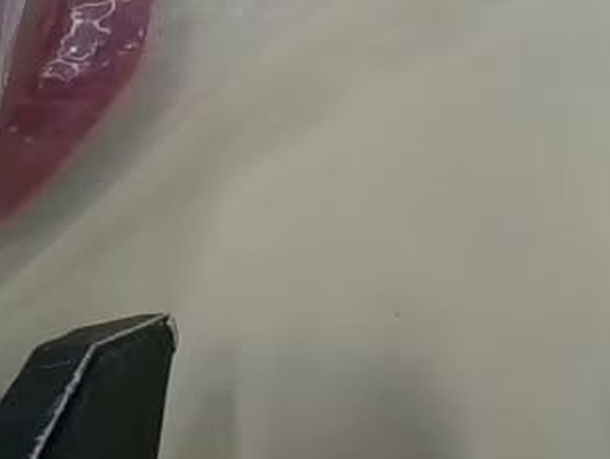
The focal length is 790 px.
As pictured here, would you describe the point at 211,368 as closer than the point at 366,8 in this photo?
Yes

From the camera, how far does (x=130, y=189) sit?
0.531 feet

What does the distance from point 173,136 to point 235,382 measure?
0.068m

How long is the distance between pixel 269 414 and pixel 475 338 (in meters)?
0.044

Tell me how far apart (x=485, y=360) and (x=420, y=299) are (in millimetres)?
18

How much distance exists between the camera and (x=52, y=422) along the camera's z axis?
67mm

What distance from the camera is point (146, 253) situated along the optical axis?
149mm

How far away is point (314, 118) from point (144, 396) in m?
0.112

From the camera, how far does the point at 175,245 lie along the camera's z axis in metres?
0.152

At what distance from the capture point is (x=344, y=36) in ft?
0.723

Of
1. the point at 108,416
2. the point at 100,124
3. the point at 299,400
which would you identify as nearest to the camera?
the point at 108,416

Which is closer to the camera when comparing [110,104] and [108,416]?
[108,416]

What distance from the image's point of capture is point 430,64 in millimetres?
219

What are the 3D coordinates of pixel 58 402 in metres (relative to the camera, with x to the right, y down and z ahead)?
(-0.022, 0.015, 0.069)

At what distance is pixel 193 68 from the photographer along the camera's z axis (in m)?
0.195

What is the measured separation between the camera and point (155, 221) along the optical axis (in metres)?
0.156

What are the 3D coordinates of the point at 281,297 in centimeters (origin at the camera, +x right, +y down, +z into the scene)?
(-0.4, 1.3, 14.6)

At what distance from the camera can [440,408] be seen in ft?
0.429

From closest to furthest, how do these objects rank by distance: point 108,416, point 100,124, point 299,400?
point 108,416 → point 299,400 → point 100,124

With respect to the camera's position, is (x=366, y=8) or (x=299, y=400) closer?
(x=299, y=400)

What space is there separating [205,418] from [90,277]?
0.121 feet

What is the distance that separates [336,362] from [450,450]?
0.025 m

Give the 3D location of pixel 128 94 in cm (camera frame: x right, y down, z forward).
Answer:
(-4.0, -3.0, 18.4)
